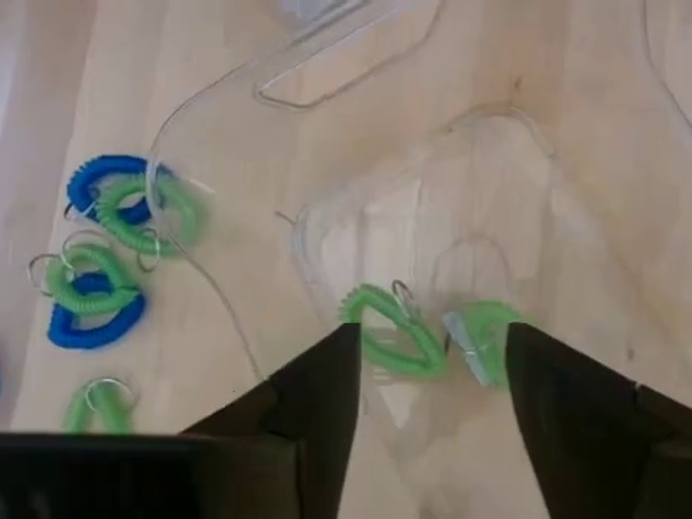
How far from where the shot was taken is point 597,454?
59 mm

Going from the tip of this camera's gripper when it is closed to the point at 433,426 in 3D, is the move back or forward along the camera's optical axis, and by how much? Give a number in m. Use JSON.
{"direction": "forward", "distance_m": 0.123}

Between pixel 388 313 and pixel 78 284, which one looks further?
pixel 78 284

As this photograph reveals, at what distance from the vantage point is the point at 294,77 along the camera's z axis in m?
0.269

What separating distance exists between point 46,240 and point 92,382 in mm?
90

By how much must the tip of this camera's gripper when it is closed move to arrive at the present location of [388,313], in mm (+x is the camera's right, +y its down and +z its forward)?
(5, 8, 131)

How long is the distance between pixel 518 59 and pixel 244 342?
0.697ft

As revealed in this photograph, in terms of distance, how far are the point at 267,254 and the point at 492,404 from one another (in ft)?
0.463

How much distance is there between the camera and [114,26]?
0.976 feet

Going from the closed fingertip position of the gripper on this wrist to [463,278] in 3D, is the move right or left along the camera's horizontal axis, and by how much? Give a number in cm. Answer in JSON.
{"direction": "right", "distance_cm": 4.3}

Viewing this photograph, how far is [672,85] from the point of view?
0.229 meters

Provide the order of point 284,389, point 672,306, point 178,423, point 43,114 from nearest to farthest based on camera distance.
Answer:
point 284,389
point 672,306
point 178,423
point 43,114

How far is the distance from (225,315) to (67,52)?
19.7 centimetres

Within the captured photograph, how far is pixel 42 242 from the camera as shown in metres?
0.287

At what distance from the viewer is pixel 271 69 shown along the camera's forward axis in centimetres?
27.3

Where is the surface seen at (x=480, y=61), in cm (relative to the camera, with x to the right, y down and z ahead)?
(7.4, -10.8, 25.0)

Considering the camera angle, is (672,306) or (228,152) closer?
(672,306)

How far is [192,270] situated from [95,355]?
0.074m

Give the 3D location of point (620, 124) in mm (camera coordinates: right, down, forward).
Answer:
(142, -70, 232)

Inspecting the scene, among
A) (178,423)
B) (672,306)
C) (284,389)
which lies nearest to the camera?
(284,389)

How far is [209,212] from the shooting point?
268mm

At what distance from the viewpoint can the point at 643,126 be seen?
22.9 centimetres

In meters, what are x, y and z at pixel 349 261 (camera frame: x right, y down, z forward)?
(0.002, 0.001, 0.249)

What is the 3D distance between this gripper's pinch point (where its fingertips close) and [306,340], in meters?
0.147

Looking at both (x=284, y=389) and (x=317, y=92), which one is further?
(x=317, y=92)

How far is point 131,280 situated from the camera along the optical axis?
0.877ft
